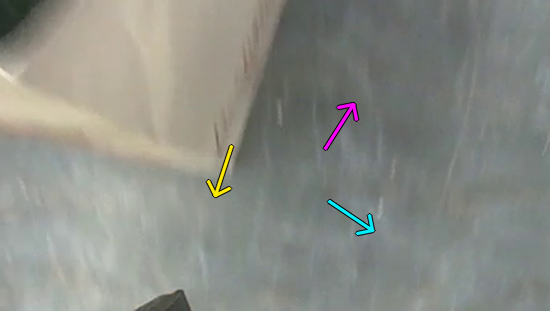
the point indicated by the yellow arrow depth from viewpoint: 414 mm
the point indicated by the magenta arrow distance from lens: 411 mm
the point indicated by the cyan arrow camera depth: 404 mm
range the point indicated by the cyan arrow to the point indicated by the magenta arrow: 74 mm
